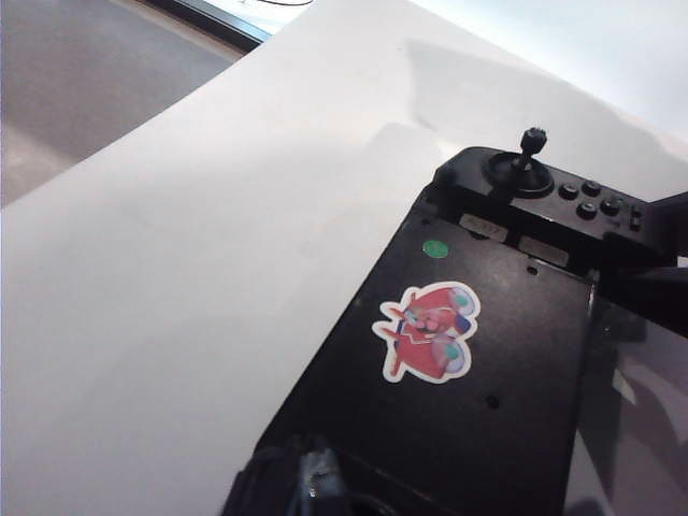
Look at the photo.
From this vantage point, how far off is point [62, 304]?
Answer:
16.5 centimeters
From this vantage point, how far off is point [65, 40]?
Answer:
139.6 centimeters
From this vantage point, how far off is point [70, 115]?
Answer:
121.1 centimeters
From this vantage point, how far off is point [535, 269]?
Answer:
19.7 centimeters
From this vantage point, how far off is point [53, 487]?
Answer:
13.1 centimeters
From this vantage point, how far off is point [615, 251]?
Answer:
20.2 centimeters
